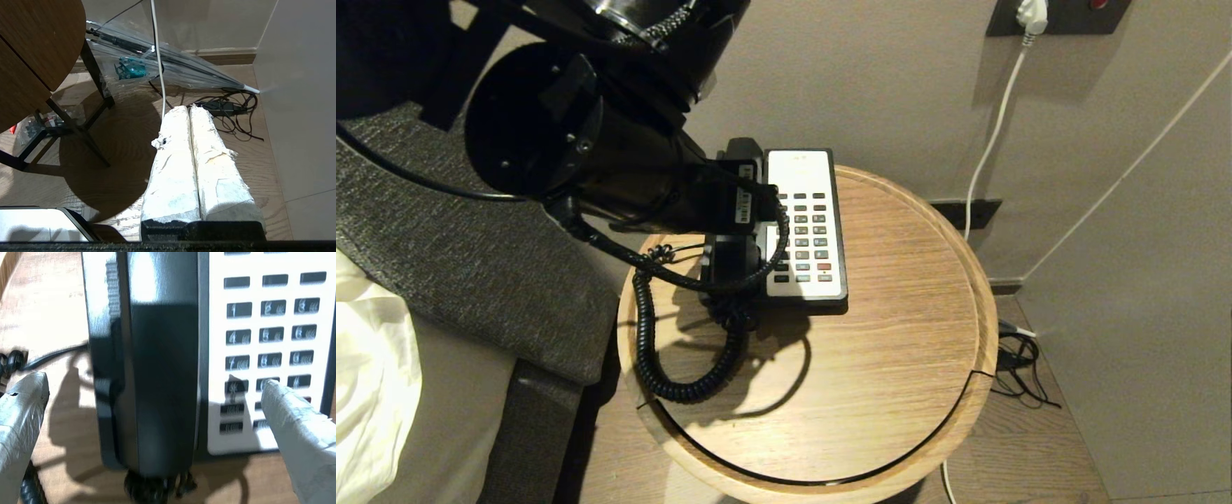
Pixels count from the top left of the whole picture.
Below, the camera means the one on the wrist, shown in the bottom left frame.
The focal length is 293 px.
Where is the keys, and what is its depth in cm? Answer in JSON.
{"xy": [270, 334], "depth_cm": 16.7}
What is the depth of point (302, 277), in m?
0.160
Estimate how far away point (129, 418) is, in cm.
15.2
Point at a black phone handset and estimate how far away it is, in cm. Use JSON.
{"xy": [154, 369], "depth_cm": 13.3}
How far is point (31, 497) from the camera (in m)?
0.207
